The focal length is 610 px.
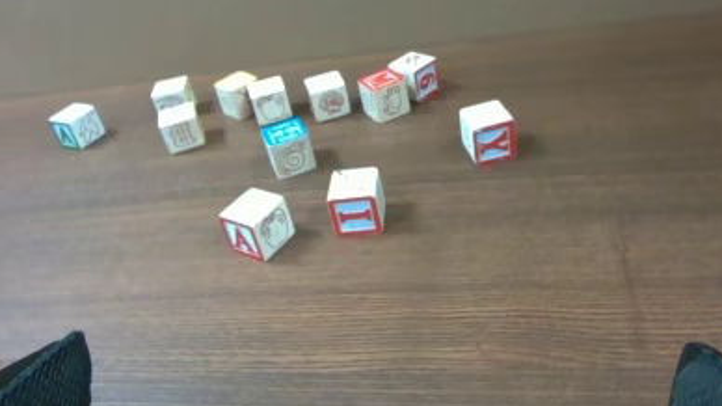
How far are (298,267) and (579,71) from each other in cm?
28.7

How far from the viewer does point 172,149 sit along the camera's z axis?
50.4 centimetres

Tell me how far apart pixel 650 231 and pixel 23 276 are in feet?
1.29

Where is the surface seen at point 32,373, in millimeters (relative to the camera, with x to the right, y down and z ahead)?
(-44, 23, 85)

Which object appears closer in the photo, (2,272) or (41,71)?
(2,272)

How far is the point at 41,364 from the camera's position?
8.7cm

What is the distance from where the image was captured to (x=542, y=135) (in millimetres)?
424

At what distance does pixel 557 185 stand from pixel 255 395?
0.22m

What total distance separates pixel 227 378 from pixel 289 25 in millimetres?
388

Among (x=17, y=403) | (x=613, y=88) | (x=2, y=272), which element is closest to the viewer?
(x=17, y=403)

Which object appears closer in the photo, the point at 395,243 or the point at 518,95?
the point at 395,243

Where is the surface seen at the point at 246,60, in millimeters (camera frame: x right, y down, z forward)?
(-119, -150, 625)

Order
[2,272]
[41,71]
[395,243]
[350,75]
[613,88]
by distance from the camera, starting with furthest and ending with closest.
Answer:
[41,71], [350,75], [613,88], [2,272], [395,243]

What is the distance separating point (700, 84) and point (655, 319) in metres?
0.23

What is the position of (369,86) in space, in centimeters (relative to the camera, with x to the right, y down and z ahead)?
(0.7, -9.3, 47.5)

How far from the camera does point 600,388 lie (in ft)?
0.87

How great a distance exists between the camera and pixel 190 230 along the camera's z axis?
16.41 inches

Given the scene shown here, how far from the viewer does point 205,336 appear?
0.34m

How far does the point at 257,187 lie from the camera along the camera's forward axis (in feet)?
1.45

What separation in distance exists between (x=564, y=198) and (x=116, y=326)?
0.901 feet

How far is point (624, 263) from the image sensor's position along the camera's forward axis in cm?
31.5

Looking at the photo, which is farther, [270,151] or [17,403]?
[270,151]

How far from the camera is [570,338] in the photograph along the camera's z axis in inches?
11.31
